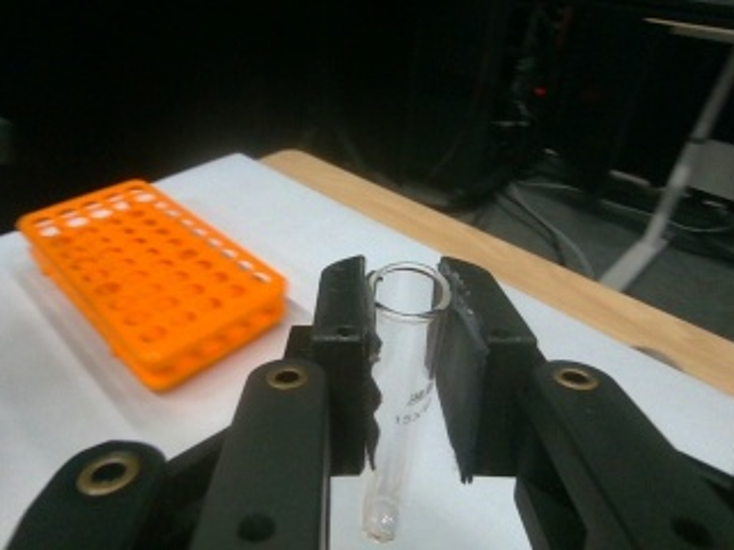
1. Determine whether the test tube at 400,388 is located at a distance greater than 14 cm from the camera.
nope
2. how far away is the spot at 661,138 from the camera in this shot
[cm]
193.2 cm
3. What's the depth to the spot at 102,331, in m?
0.374 m
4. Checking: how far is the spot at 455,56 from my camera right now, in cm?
146.7 cm
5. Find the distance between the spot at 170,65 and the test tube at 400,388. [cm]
133.9 cm
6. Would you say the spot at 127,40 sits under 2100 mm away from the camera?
yep
